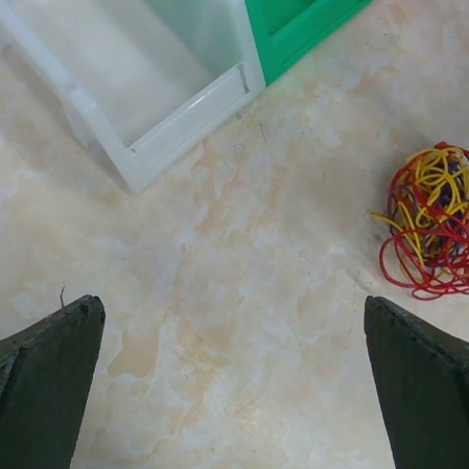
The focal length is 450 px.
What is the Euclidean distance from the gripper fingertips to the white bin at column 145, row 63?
The gap is 24.9 cm.

